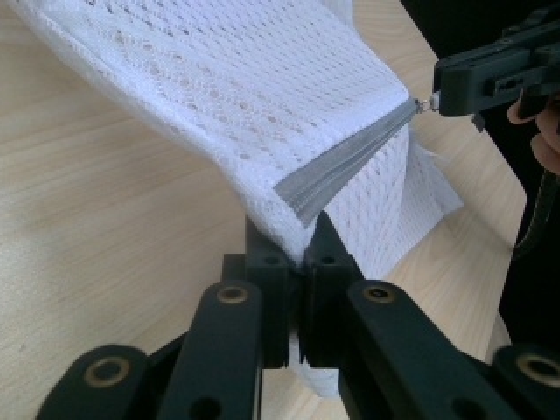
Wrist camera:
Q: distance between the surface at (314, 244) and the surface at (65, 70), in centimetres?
12.4
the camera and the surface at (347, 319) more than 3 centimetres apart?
yep
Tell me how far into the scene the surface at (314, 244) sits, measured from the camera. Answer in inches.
3.5
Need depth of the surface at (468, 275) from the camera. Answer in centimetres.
31.9
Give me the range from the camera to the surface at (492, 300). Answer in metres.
0.332
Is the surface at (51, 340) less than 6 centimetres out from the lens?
nope
